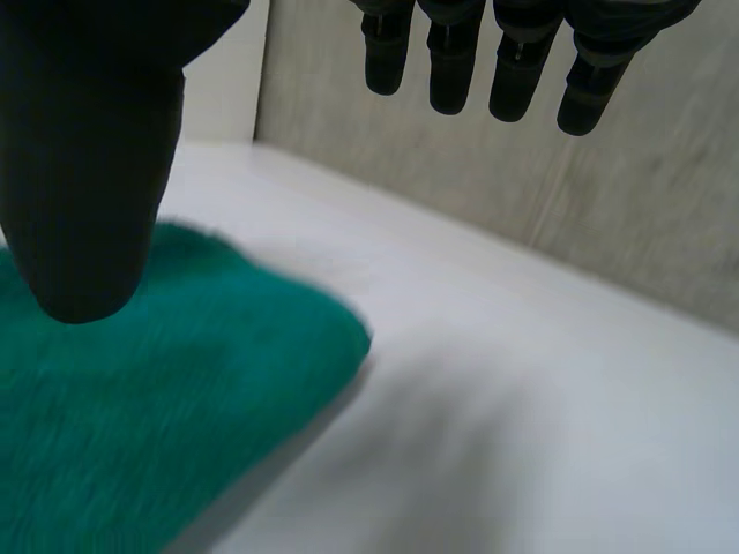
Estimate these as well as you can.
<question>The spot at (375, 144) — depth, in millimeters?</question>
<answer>735 mm</answer>
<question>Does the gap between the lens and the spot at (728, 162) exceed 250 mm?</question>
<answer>yes</answer>
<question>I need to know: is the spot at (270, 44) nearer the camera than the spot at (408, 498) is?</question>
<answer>no</answer>
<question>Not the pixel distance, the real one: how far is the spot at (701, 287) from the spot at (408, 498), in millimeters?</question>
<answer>474 mm</answer>
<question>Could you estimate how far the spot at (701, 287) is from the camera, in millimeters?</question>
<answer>505 mm</answer>
